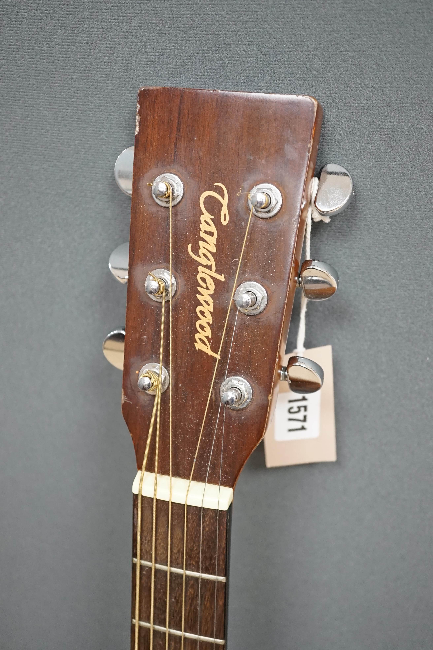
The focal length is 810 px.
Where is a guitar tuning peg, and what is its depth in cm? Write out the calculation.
Location: (333, 190)
Opposite edges: (328, 216), (338, 164)
Span in pixels = √((338 - 328)² + (216 - 164)²) = 53 px
Actual span ≈ 2.3 cm
Distance from the camera = focal length · actual span / span in pixels = 810 · 2.3 / 53 = 35.2 cm
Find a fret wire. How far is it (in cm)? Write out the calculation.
Location: (181, 571)
Opposite edges: (132, 560), (226, 580)
Span in pixels = √((226 - 132)² + (580 - 560)²) = 96 px
Actual span ≈ 4.4 cm
Distance from the camera = focal length · actual span / span in pixels = 810 · 4.4 / 96 = 37.1 cm
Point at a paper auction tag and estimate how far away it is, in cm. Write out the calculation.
Location: (304, 420)
Opposite edges: (290, 463), (328, 345)
Span in pixels = √((328 - 290)² + (463 - 345)²) = 124 px
Actual span ≈ 6.5 cm
Distance from the camera = focal length · actual span / span in pixels = 810 · 6.5 / 124 = 42.5 cm
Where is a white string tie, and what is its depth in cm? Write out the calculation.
Location: (308, 257)
Opposite edges: (298, 354), (315, 177)
Span in pixels = √((315 - 298)² + (354 - 177)²) = 178 px
Actual span ≈ 8.1 cm
Distance from the camera = focal length · actual span / span in pixels = 810 · 8.1 / 178 = 36.9 cm
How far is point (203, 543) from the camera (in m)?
0.37
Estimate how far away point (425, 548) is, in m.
0.44
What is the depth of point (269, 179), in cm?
33.4
